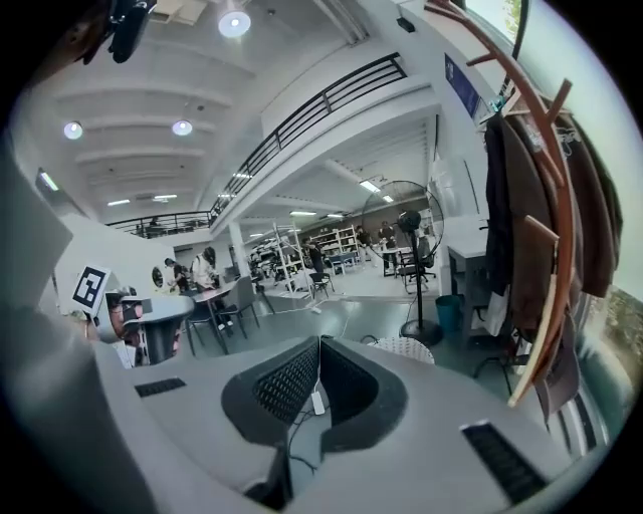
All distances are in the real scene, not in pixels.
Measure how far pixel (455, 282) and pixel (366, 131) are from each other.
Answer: The actual distance between pixel (455, 282) and pixel (366, 131) is close to 2.11 metres.
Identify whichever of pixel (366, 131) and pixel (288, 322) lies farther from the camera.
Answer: Given pixel (366, 131) and pixel (288, 322), the farther one from the lens is pixel (288, 322).
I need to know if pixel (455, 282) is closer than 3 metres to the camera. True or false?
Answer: true
